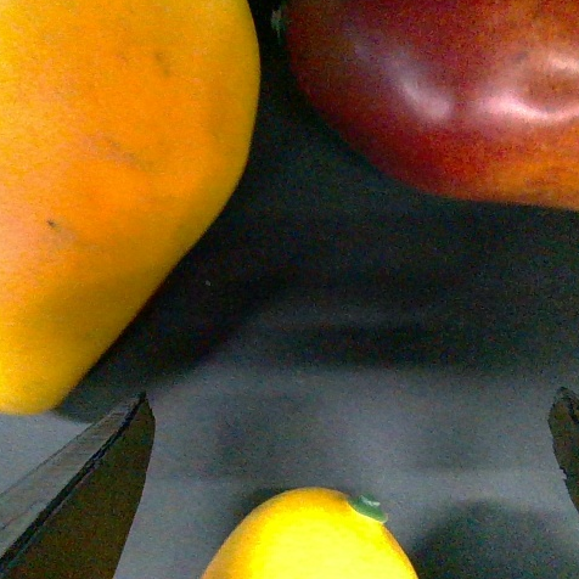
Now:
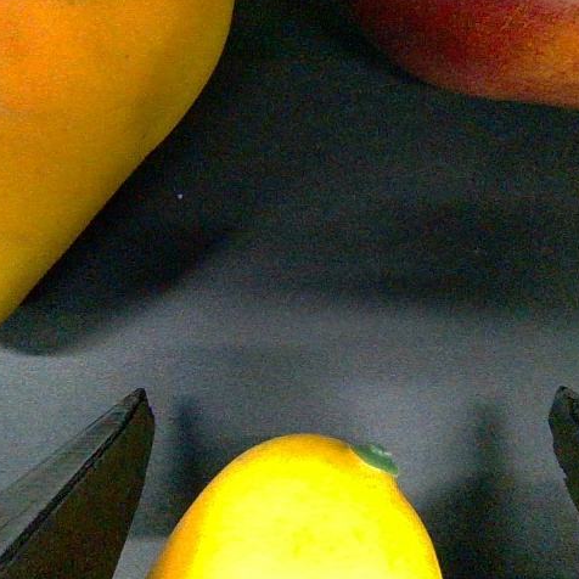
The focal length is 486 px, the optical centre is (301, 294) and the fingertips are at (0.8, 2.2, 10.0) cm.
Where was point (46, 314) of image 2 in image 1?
[97, 391]
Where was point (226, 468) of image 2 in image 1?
[246, 520]
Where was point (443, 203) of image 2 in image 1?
[433, 281]
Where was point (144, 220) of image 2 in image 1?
[176, 312]
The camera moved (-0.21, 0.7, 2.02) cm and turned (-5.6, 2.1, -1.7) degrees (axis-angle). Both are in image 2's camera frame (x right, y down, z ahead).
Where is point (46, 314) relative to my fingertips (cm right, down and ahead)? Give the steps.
In image 1: (97, 391)
Lens distortion: small
Without the rotation = (97, 391) rotated by (5.6, -2.1, 1.7) degrees = (77, 337)
Shift in x = 77 - 46 = 31 px
Pixels from centre = 77 - 301 = -224 px
Depth = (focal length * move right - pixels from centre * move ahead) / shift = (486 * (-0.21) - (-224) * 2.02) / 31 = (-102.06 - (-452.48)) / 31 = 350.42 / 31 = 11.3 cm
Right of the camera = (x - centre x) * depth / focal length = (46 - 301) * 11.3 / 486 = -5.9 cm
Down from the camera = (y - centre y) * depth / focal length = (314 - 294) * 11.3 / 486 = 0.5 cm
Offset = (right, down, depth) - fingertips = (-5.9, 0.5, 11.3) - (0.8, 2.2, 10.0) = (-6.7, -1.7, 1.3) cm
Between the fingers? no
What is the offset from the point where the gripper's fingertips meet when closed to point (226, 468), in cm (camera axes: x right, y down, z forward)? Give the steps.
In image 1: (246, 520)
Lens distortion: small
Without the rotation = (246, 520) rotated by (5.6, -2.1, 1.7) degrees = (225, 464)
Shift in y = 464 - 468 = -4 px, too small to triangulate
Depth ~ 9.2 cm
Right of the camera = (x - centre x) * depth / focal length = (226 - 301) * 9.2 / 486 = -1.4 cm
Down from the camera = (y - centre y) * depth / focal length = (468 - 294) * 9.2 / 486 = 3.3 cm
Offset = (right, down, depth) - fingertips = (-1.4, 3.3, 9.2) - (0.8, 2.2, 10.0) = (-2.2, 1.1, -0.8) cm
Between the fingers? maybe
